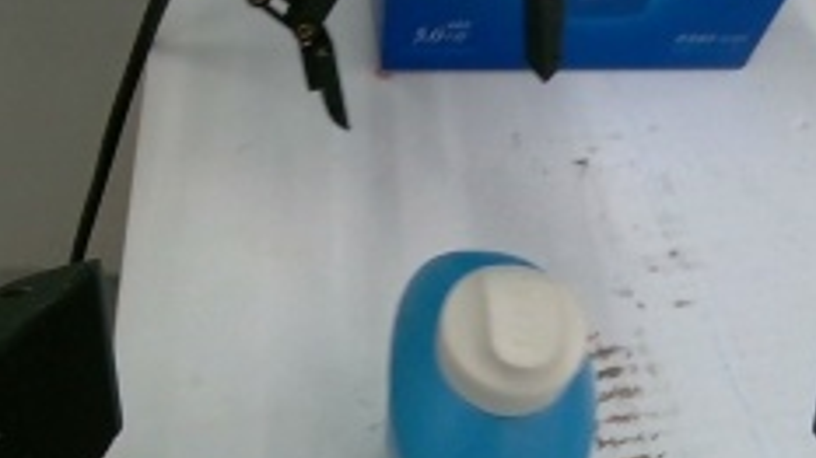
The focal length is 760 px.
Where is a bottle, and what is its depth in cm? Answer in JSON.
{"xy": [478, 445], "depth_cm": 17.2}
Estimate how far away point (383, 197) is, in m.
0.427
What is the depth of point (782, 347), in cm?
38.9
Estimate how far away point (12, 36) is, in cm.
138.5
